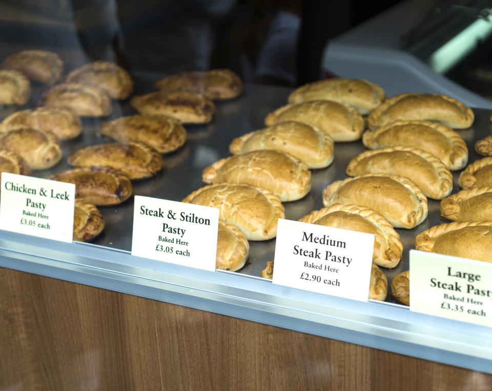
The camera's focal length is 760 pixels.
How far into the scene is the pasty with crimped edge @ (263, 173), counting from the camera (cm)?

125.8 cm

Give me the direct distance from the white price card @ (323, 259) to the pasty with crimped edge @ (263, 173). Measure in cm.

36.2 cm

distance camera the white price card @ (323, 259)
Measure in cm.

92.0 cm

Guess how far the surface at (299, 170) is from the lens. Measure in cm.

127.8 cm

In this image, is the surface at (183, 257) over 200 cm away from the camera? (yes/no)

no

